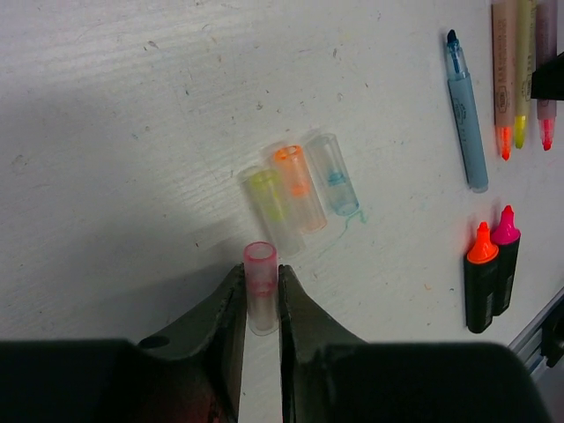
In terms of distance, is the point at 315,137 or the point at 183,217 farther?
the point at 315,137

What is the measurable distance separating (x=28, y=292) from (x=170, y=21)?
0.100m

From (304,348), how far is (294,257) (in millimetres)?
98

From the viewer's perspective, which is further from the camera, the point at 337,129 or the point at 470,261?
the point at 470,261

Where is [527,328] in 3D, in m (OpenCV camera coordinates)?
(0.252, 0.120, 0.357)

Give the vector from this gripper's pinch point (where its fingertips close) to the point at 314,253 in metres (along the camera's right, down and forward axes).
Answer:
(0.021, -0.005, 0.023)

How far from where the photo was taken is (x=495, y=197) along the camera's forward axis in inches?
10.08

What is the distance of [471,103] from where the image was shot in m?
0.196

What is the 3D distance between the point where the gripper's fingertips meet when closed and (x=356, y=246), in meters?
0.060

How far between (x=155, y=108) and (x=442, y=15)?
0.158m

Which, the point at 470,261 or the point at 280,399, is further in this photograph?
the point at 470,261

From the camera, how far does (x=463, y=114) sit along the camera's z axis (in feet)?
0.656

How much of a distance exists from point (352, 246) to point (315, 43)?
0.100 m

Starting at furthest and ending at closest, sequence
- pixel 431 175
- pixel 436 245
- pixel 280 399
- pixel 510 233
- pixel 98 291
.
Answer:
1. pixel 510 233
2. pixel 436 245
3. pixel 431 175
4. pixel 280 399
5. pixel 98 291

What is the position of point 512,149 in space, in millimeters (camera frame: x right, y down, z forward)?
(167, -48, 252)

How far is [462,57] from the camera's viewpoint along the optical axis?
0.186 meters

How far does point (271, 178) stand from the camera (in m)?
0.146

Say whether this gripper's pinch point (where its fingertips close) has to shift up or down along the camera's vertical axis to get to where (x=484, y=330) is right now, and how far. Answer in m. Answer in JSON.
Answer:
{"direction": "down", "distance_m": 0.079}

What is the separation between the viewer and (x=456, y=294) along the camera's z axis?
0.849ft

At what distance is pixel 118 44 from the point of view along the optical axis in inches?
4.19

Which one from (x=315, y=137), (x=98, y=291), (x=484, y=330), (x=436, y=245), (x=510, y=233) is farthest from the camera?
(x=484, y=330)

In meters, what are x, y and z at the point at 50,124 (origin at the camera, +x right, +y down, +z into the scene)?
(-0.071, -0.027, 0.102)

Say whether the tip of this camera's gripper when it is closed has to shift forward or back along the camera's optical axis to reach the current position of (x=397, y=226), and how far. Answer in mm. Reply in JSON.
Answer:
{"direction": "forward", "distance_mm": 53}

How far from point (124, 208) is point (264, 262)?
5.4 cm

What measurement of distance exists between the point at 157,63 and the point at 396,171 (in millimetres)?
131

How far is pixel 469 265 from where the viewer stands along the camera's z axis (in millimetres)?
246

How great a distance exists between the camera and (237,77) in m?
0.129
